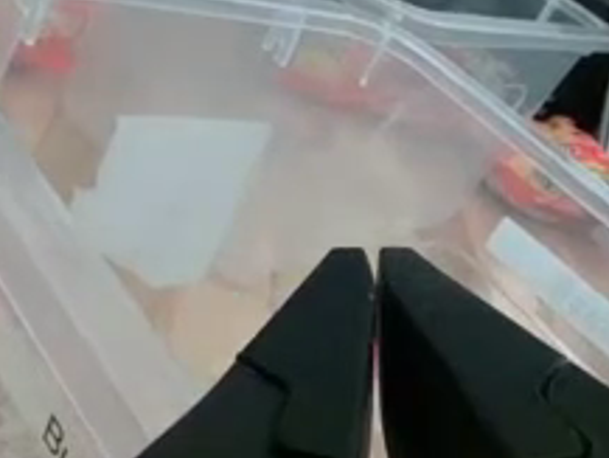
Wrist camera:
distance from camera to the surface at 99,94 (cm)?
24
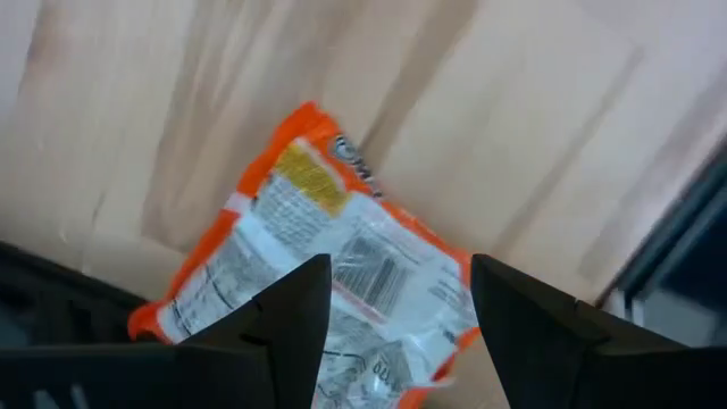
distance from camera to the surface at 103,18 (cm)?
15
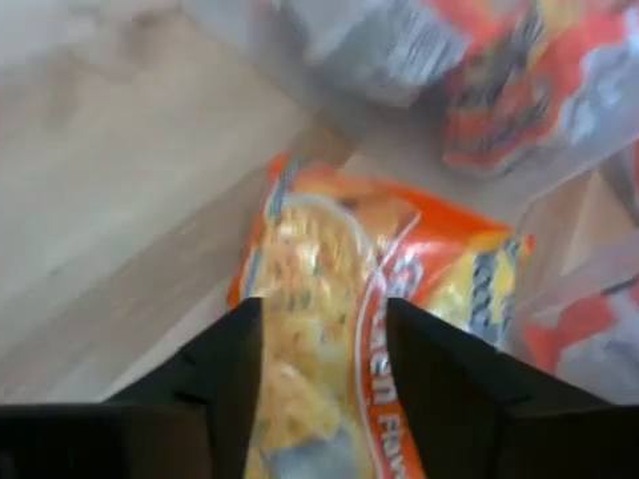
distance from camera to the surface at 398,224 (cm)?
15
